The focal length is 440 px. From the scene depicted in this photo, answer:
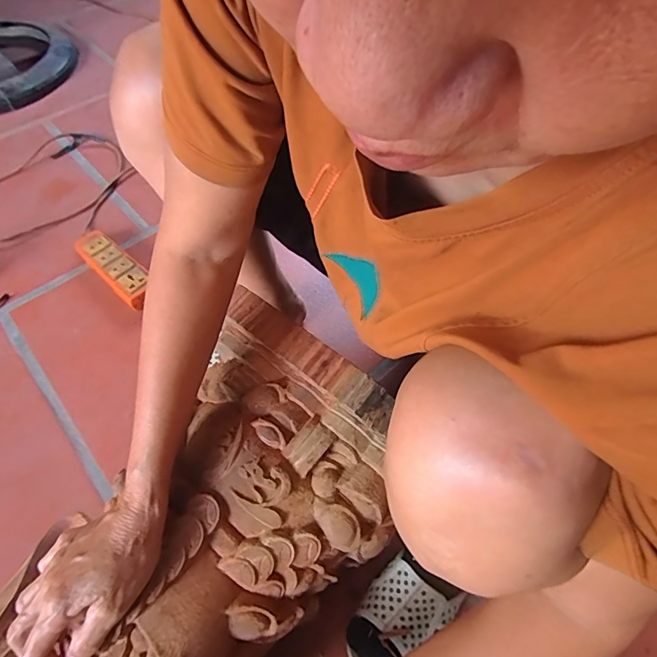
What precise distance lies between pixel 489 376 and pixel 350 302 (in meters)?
0.22

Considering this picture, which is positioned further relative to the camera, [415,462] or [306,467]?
[306,467]

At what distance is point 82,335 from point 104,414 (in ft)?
0.54

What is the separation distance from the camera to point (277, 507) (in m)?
0.39

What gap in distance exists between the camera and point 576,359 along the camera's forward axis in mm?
154

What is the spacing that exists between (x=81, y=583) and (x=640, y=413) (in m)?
0.38

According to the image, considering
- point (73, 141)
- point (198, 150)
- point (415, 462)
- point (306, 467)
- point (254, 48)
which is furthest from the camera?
point (73, 141)

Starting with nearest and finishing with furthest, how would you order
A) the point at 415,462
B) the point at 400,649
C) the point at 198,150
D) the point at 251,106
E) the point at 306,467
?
the point at 415,462 → the point at 251,106 → the point at 198,150 → the point at 306,467 → the point at 400,649

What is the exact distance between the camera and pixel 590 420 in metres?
0.15

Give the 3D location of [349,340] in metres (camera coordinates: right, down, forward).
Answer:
(0.035, 0.021, 0.725)

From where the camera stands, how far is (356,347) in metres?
0.72

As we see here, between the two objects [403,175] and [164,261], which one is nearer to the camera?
[403,175]

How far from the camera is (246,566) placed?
0.38 m

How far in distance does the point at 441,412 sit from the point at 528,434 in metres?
0.03

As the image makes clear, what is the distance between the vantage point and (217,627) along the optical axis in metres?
0.36

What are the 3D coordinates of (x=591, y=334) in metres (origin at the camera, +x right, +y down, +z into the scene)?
(0.097, 0.002, 0.161)

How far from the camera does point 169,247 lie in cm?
35.0

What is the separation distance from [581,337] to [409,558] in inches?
16.58

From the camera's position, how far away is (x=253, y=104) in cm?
25.5

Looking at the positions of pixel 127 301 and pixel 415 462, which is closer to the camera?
pixel 415 462

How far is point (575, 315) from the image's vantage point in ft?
0.56

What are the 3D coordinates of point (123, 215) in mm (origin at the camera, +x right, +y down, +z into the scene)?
(-423, -234, 901)

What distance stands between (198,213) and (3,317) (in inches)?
24.87
